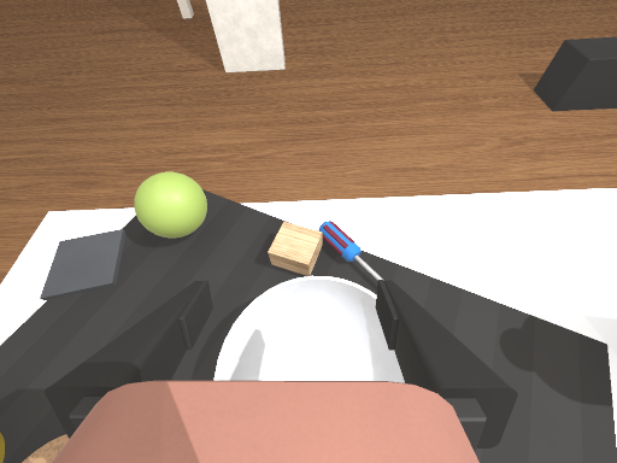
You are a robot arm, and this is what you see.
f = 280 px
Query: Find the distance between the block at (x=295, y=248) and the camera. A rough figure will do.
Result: 26 cm.
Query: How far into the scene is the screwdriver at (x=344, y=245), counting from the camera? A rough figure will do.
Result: 27 cm.
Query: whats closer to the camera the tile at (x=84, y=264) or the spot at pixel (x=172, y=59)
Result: The tile at (x=84, y=264).
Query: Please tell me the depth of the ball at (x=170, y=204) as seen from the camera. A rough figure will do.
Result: 25 cm.
